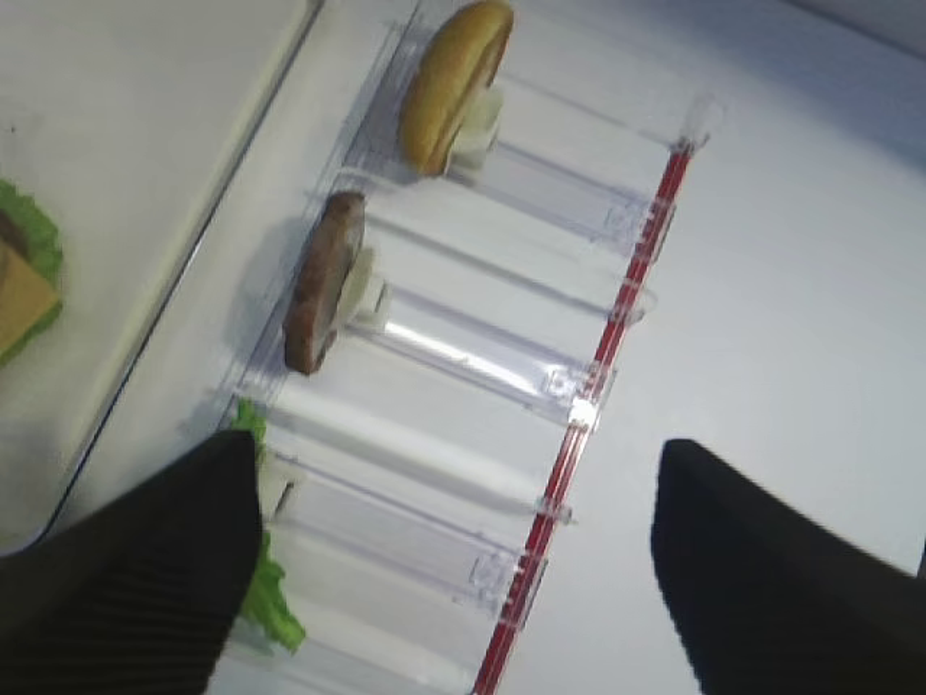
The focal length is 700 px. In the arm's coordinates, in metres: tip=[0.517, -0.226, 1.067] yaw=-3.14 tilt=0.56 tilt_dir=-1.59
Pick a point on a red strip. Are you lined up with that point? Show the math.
Red strip: at (515, 608)
Spot straight below the gripper: (454, 458)
Error right in the image ≈ 0.034 m
Error up in the image ≈ -0.075 m
Image right, in the arm's axes = (cos(yaw), sin(yaw)) = (cos(-3.14), sin(-3.14)) = (-1.000, -0.002)
Image up, in the arm's axes = (-sin(yaw), cos(yaw)) = (0.002, -1.000)
Move = error right × image right + error up × image up = 0.034 × (-1.000, -0.002) + (-0.075) × (0.002, -1.000) = (-0.034, 0.075) m
New position = tip + move = (0.517, -0.226) + (-0.034, 0.075) = (0.483, -0.151) m
Distance to move = √((-0.034)² + 0.075²) = 0.082 m
Lined up (within 0.02 m)? 0.082 ≥ 0.02, so no
